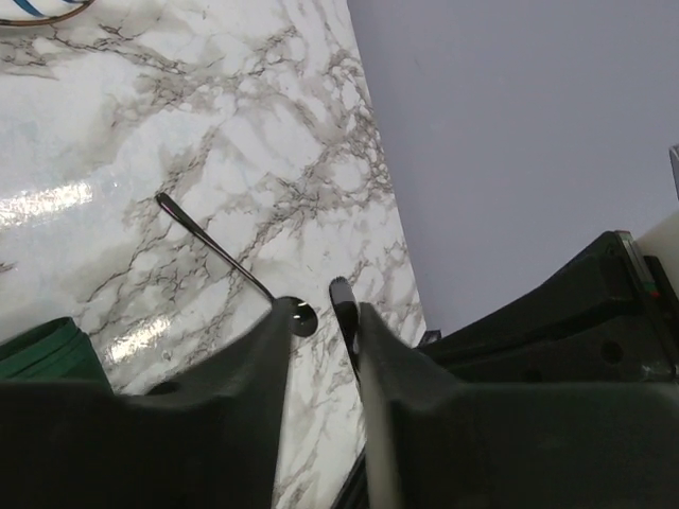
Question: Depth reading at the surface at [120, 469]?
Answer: Around 37 mm.

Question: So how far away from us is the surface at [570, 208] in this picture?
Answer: Around 631 mm.

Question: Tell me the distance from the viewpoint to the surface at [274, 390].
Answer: Around 90 mm.

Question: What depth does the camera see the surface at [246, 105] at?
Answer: Around 409 mm.

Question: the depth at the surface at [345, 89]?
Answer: Around 590 mm.

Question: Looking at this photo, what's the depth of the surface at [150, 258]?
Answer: Around 303 mm.

